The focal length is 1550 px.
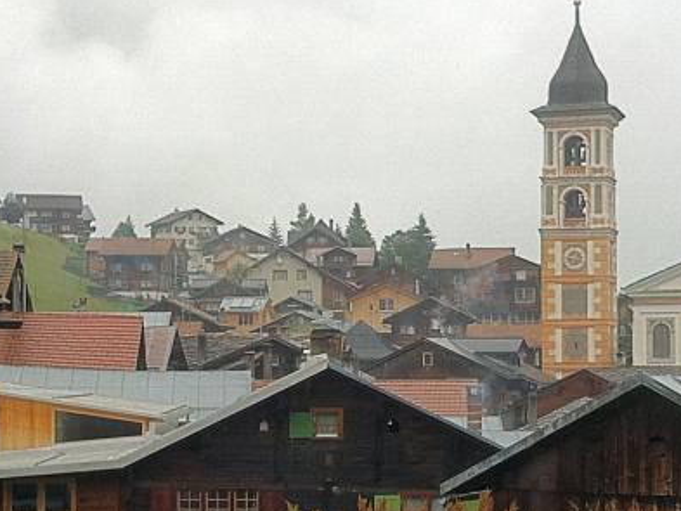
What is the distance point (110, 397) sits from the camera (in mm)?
36250

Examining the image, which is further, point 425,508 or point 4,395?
point 4,395

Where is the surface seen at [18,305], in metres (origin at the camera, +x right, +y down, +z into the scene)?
(-8.98, 1.40, 42.82)

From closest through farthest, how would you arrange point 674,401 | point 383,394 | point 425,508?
point 425,508
point 674,401
point 383,394

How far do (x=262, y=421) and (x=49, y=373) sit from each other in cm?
990

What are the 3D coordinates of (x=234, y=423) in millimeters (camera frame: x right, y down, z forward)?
(-2132, 3392, 31157)

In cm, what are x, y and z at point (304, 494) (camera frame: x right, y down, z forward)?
(-73, 482, 3115)

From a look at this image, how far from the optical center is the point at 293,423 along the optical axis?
103 ft

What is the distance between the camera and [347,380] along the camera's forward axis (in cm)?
3102

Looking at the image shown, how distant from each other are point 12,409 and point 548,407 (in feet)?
116

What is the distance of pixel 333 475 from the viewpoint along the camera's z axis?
31.3 metres

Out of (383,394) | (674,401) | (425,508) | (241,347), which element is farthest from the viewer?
(241,347)

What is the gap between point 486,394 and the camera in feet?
217

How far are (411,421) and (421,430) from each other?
0.30 m

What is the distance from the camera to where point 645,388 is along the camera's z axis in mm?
18550

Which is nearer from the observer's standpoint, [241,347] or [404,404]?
[404,404]

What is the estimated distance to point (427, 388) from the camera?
50.8 metres

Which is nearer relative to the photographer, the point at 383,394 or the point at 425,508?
the point at 425,508

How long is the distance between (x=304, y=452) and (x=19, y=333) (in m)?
14.8

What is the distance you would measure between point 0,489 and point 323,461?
21.2 ft

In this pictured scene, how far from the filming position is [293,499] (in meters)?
31.0

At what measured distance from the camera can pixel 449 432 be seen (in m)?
30.6

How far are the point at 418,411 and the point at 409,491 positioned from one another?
1605 millimetres
